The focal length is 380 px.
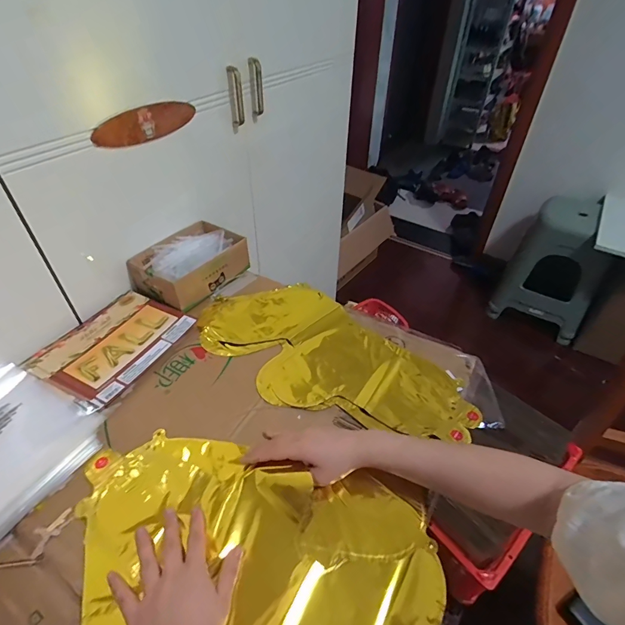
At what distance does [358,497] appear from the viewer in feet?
1.476

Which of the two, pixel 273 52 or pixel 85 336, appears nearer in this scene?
pixel 85 336

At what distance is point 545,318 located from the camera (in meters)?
1.959

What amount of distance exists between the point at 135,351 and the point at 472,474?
1.663 ft

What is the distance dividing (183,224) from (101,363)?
1.628 feet

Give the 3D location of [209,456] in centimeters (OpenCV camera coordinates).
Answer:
(-13.0, 18.2, 47.7)

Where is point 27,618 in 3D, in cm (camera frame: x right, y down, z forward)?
(-27.3, 29.3, 36.2)

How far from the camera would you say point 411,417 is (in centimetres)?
52.7

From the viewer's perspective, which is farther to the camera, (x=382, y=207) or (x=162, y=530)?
(x=382, y=207)

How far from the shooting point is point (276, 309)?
67.7 centimetres

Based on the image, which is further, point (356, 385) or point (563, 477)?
point (356, 385)

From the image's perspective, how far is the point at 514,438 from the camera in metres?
0.774

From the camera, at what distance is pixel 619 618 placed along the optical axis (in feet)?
0.869

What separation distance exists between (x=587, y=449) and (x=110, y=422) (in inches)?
40.07

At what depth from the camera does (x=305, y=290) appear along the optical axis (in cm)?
73.2

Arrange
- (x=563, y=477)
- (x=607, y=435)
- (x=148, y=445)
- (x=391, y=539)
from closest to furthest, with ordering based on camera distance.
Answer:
(x=563, y=477) < (x=391, y=539) < (x=148, y=445) < (x=607, y=435)

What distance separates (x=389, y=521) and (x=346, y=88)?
110.3cm

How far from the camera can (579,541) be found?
298 mm

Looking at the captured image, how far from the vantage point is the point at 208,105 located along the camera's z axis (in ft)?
2.683

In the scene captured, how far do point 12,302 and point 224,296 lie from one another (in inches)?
12.93

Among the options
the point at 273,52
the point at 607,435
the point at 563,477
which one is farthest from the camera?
the point at 273,52

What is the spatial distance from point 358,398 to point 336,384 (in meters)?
0.040

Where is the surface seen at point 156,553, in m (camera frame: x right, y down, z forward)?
(-0.162, 0.250, 0.393)
